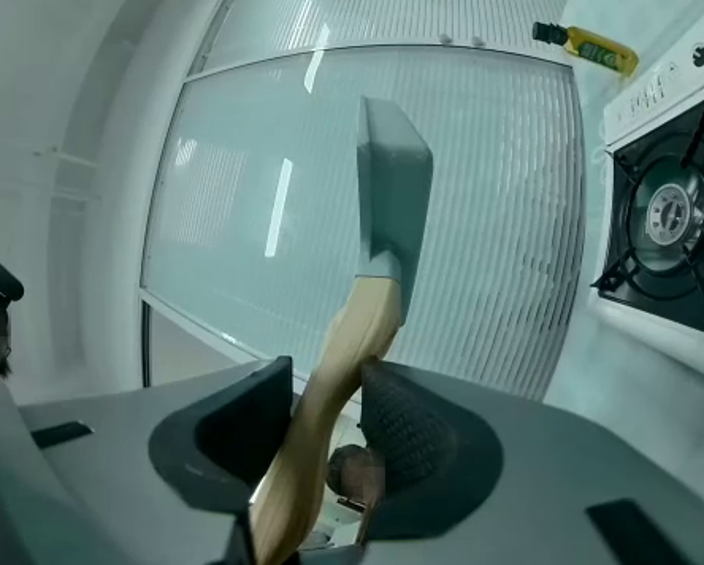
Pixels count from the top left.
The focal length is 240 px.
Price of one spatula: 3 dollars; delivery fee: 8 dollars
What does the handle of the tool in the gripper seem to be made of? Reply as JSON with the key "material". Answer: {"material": "wood"}
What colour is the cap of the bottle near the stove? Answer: The bottle's cap is black.
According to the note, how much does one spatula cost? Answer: One spatula costs 3 dollars.
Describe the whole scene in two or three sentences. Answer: A gripper with dark, padded jaws holds a tool with a pale handle and a flat, grey-blue head in front of a ribbed, see-through panel. On the right are a stove with an empty burner and a bottle lying near it. Part of a person's head shows low in the picture, between the jaws.
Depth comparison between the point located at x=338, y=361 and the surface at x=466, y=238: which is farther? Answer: surface at x=466, y=238
